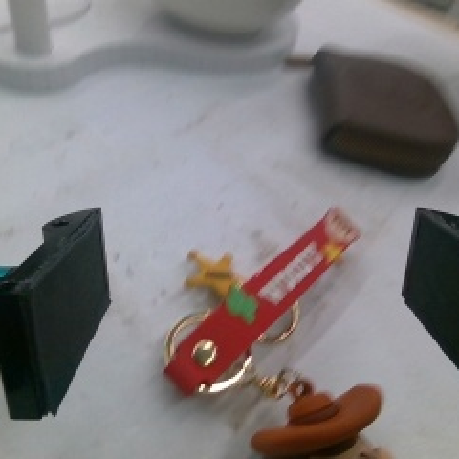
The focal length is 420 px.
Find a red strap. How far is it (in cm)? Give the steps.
Location: (257, 301)
Endpoints: (243, 283), (276, 316)
Span in pixels = sqrt((276 - 243)^2 + (316 - 283)^2) = 47 px
Real span ≈ 1.9 cm
Distance from the camera = focal length * real span / span in pixels = 420 * 1.9 / 47 = 17.0 cm
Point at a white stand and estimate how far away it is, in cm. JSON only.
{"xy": [41, 52], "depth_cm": 26.6}
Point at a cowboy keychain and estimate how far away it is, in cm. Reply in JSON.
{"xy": [209, 356], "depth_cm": 15.5}
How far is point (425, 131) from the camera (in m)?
0.287
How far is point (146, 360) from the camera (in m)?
0.156
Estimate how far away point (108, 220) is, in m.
0.203
